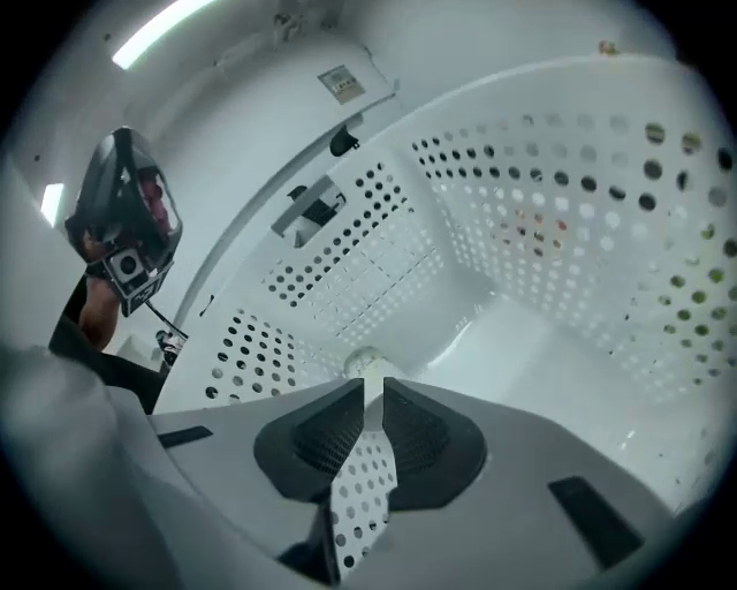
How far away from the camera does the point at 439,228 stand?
214 mm

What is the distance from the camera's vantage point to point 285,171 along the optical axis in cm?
185.6

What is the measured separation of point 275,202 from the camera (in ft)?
6.395

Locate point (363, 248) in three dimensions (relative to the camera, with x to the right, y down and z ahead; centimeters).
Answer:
(-0.9, -5.5, 20.5)

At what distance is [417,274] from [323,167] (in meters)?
2.583

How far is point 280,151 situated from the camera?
66.97 inches

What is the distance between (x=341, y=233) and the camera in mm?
187

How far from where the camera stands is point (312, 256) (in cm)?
18.8

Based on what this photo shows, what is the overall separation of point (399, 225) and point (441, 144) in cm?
10.4

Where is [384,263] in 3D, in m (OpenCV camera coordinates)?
(0.018, -0.040, 0.224)

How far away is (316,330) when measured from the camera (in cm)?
23.0

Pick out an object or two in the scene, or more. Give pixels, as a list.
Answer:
- cup [367,360]
- dotted walls [553,209]

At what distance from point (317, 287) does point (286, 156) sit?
2.565 metres

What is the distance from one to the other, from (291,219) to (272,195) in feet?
7.930

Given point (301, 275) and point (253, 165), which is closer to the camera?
point (301, 275)

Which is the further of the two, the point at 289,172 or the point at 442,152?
the point at 289,172

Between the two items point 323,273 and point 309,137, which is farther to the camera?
point 309,137

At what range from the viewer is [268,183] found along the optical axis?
1.827 m
